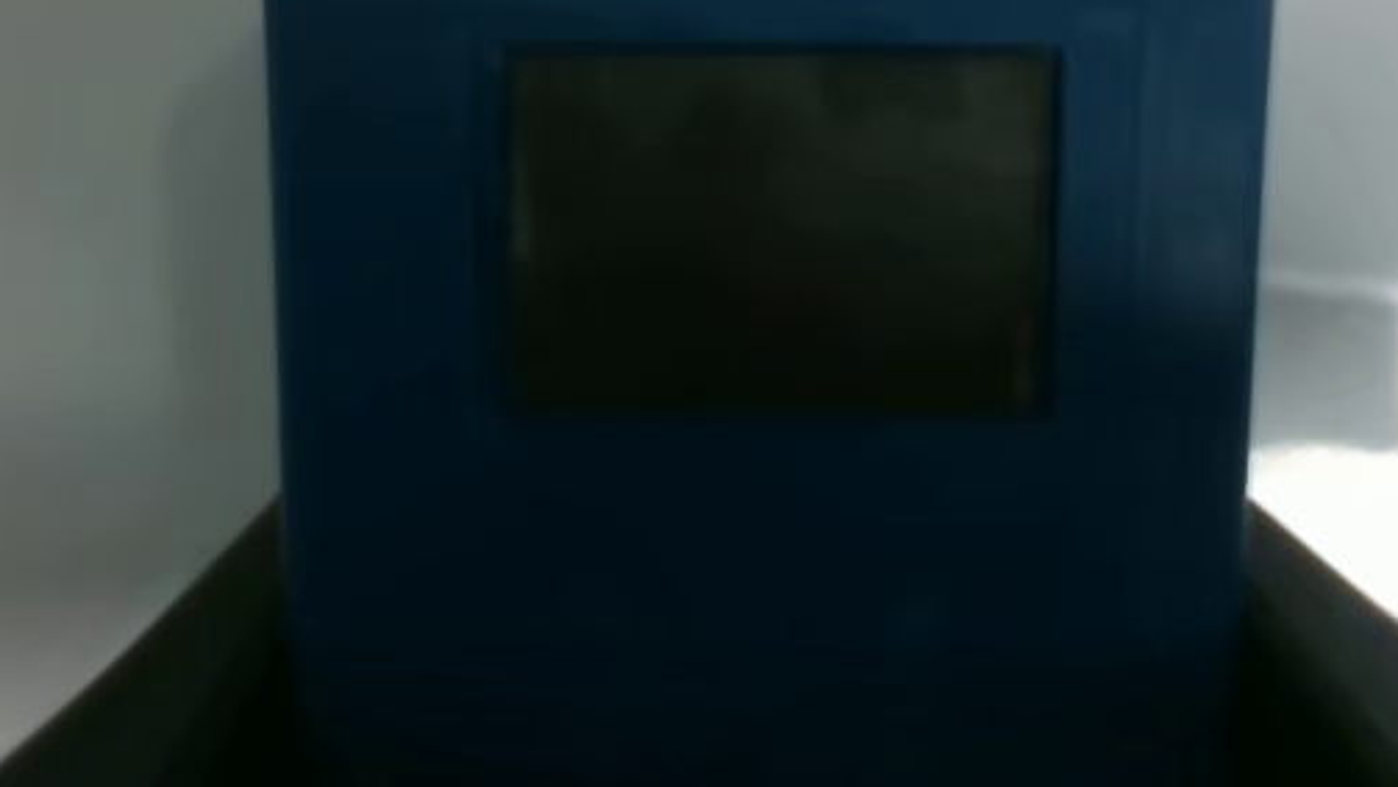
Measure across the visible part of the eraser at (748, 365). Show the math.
Physical size: about 5.7 cm
Edges: (282, 365), (1249, 365)
Apparent size = 1249 - 282 = 967 px
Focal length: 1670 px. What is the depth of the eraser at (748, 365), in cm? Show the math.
Distance from the camera = focal length * physical size / apparent size = 1670 * 5.7 / 967 = 9.8 cm
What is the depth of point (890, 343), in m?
0.098
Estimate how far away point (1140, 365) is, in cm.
9.9
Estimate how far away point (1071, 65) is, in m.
0.096
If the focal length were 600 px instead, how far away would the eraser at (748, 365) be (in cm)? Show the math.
Distance from the camera = focal length * physical size / apparent size = 600 * 5.7 / 967 = 3.5 cm
